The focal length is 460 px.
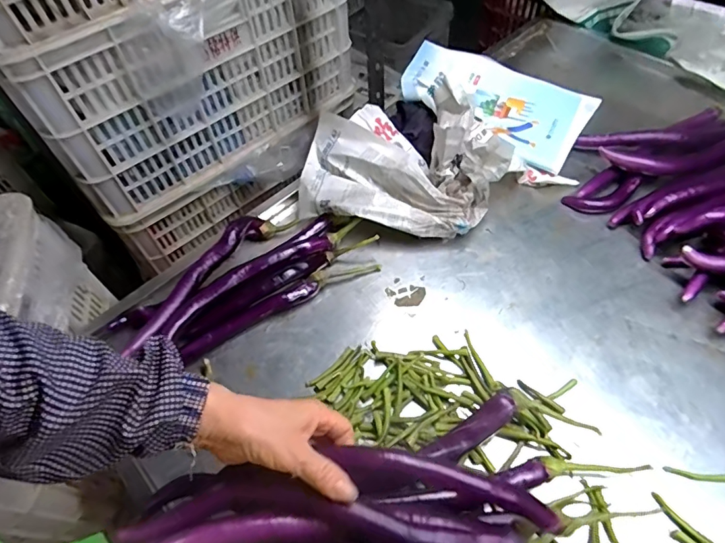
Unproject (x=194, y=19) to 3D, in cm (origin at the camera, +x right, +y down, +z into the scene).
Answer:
(-23.5, -35.3, 64.3)

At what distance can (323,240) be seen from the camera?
66.3 centimetres

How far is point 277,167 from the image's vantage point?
931 millimetres

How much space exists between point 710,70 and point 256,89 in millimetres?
832

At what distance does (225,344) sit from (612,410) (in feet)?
1.56

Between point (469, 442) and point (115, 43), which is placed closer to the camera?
point (469, 442)

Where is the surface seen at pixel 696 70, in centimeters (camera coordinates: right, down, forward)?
(60.6, -36.4, 83.4)

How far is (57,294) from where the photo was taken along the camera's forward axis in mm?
614

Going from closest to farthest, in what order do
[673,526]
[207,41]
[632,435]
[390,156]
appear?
[673,526] < [632,435] < [390,156] < [207,41]

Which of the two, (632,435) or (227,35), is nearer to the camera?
(632,435)

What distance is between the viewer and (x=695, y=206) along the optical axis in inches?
24.53

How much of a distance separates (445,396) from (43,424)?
1.273ft

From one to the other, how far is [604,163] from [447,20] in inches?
69.82

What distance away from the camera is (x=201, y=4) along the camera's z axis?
66.1 cm

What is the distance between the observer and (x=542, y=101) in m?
0.81

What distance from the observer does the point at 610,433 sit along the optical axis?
0.51m

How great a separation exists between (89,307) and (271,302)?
1.137ft

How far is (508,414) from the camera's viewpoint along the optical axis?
1.568 feet

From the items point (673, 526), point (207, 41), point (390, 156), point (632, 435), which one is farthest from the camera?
point (207, 41)

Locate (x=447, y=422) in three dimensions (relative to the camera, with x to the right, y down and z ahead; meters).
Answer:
(0.095, 0.169, 0.513)

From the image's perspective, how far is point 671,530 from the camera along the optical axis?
45.6 cm

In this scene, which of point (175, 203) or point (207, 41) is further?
point (175, 203)

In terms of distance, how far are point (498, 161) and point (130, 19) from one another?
1.860 feet
